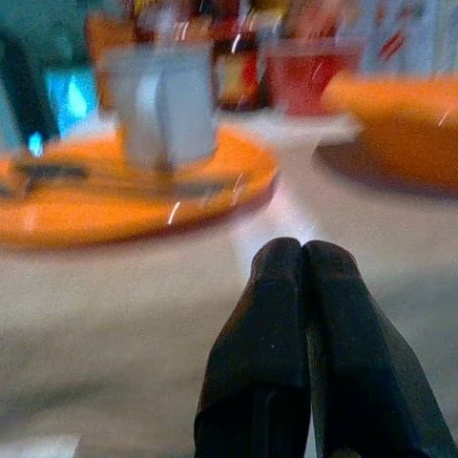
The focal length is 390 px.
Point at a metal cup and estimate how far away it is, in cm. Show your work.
Location: (158, 85)
Edges: (117, 110), (213, 105)
Size in pixels = √((213 - 117)² + (110 - 105)²) = 96 px
Actual size ≈ 7.2 cm
Depth = focal length · actual size / size in pixels = 390 · 7.2 / 96 = 29.2 cm
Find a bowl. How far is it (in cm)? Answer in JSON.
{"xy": [307, 80], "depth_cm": 45.3}
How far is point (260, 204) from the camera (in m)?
0.226
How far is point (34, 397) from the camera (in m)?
0.176
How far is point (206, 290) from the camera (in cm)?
16.4
